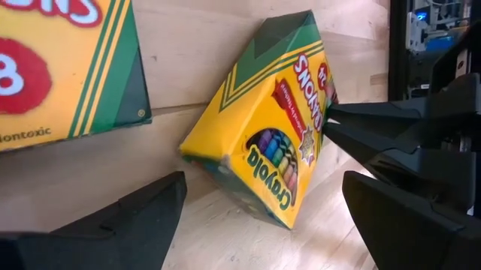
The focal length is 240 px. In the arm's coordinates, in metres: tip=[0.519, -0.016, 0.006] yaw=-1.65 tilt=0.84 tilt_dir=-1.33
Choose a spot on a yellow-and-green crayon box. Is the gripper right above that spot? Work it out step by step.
Yellow-and-green crayon box: pixel (270, 142)
Where the gripper would land: (265, 179)
Offset right in the picture ≈ 0.003 m
Offset up in the picture ≈ 0.016 m
Picture right, in the arm's axes = (cos(yaw), sin(yaw)) = (cos(-1.65), sin(-1.65)) = (-0.079, -0.997)
Picture up, in the arm's axes = (-sin(yaw), cos(yaw)) = (0.997, -0.079)
Move = offset right × picture right + offset up × picture up = 0.003 × (-0.079, -0.997) + 0.016 × (0.997, -0.079) = (0.016, -0.004) m
New position = tip + move = (0.519, -0.016) + (0.016, -0.004) = (0.535, -0.020) m
Length of the move = √(0.016² + (-0.004)²) = 0.016 m
Lined up (within 0.02 m)? 0.016 < 0.02, so yes
